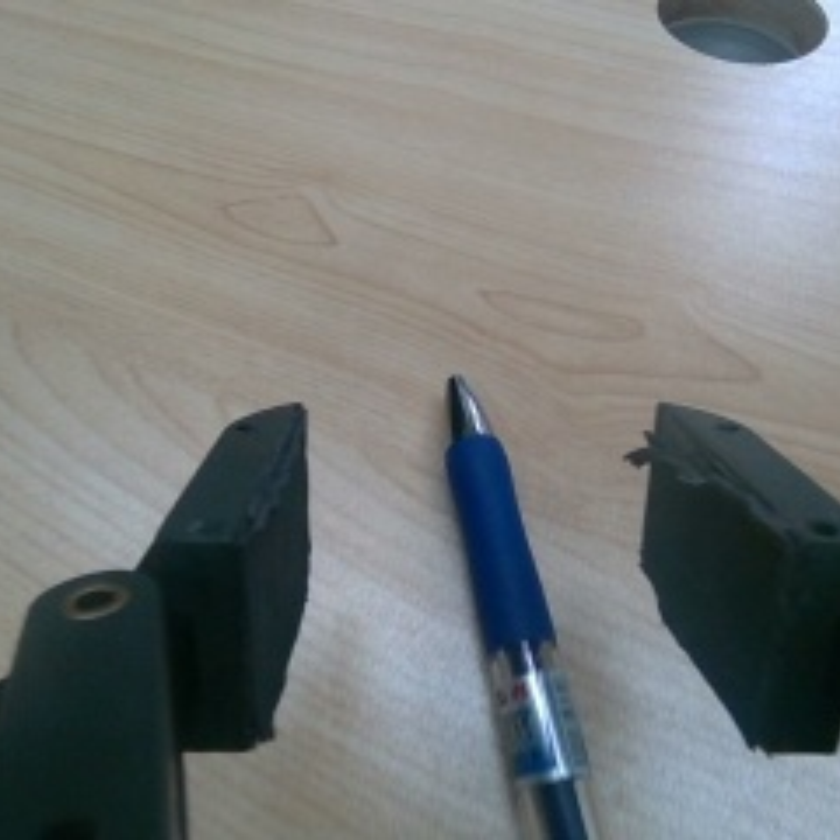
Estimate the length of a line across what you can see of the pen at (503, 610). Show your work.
True size ≈ 1.0 cm
Edges: (482, 616), (543, 601)
Size in the image = sqrt((543 - 482)^2 + (616 - 601)^2) = 63 px
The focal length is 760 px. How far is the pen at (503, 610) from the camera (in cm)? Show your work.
Depth = focal length * true size / size in the image = 760 * 1.0 / 63 = 12.1 cm
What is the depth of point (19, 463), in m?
0.152
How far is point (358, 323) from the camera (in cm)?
16.8
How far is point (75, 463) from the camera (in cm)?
15.1
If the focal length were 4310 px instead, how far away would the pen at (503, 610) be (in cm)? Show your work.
Depth = focal length * true size / size in the image = 4310 * 1.0 / 63 = 68.4 cm
